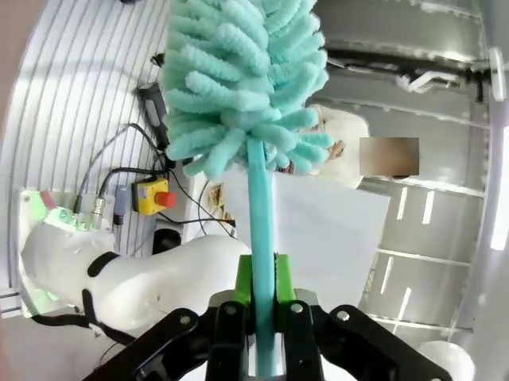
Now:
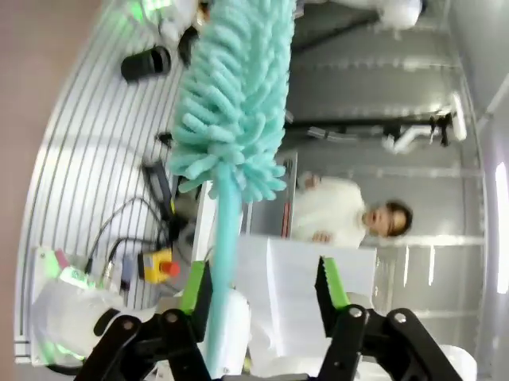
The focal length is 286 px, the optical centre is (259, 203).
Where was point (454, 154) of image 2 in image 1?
[465, 103]
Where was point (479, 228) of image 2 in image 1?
[480, 181]
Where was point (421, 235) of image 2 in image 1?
[422, 178]
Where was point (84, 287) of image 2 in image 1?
[73, 230]
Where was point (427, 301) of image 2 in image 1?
[420, 244]
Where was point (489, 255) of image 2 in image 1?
[487, 210]
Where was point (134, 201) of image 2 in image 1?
[128, 128]
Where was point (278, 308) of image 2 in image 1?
[278, 245]
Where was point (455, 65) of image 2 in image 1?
[475, 15]
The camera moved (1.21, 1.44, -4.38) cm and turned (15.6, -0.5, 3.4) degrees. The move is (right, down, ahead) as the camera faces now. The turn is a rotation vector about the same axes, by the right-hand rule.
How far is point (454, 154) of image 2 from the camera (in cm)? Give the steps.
Match in image 1: (465, 103)
Lens distortion: too large to triangulate
Depth by eye: about 207.6 cm
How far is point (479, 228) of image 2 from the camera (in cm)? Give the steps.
Match in image 1: (480, 181)
Lens distortion: too large to triangulate
Depth by eye: about 185.3 cm
